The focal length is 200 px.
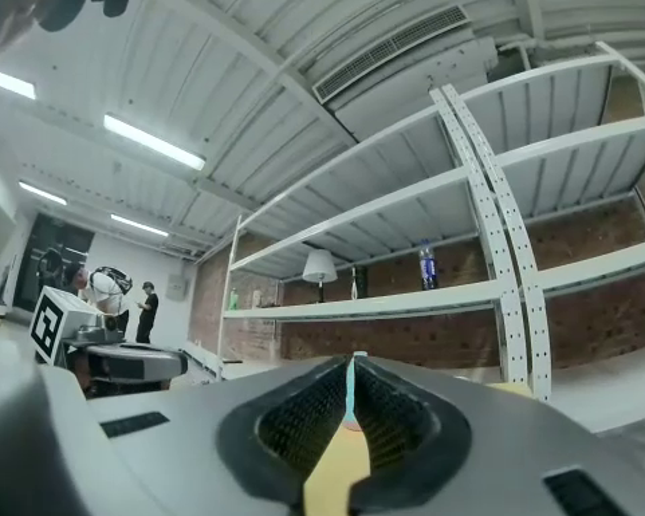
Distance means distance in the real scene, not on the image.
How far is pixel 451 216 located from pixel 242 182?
9.229 feet

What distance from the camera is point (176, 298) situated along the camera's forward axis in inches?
192.72

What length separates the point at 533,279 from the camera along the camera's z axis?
1.205 ft

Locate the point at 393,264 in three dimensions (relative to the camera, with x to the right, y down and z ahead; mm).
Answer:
(506, 49, 1389)

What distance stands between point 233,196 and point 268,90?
1757 millimetres

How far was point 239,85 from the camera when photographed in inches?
57.52

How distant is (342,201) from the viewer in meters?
1.504

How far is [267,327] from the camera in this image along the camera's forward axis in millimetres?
2259

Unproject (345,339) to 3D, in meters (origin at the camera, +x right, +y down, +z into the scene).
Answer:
(0.167, 0.635, 1.500)

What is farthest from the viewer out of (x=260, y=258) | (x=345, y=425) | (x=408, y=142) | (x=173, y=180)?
(x=173, y=180)

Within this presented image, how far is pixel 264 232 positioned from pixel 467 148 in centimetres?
181.7

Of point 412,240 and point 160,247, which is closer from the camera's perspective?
point 412,240

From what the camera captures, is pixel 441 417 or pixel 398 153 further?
pixel 398 153

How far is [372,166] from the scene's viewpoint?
1144 mm

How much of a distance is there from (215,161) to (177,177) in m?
0.606

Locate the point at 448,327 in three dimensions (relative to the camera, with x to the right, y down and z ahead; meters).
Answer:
(0.721, 0.411, 1.005)

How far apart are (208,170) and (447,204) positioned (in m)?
2.924

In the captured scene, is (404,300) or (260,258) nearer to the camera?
(404,300)

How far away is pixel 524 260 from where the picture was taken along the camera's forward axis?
0.393 meters

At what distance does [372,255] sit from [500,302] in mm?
1042

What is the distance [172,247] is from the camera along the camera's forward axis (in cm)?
478.8

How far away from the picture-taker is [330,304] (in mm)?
842

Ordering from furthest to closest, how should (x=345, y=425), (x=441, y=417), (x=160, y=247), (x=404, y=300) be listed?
(x=160, y=247) → (x=404, y=300) → (x=345, y=425) → (x=441, y=417)
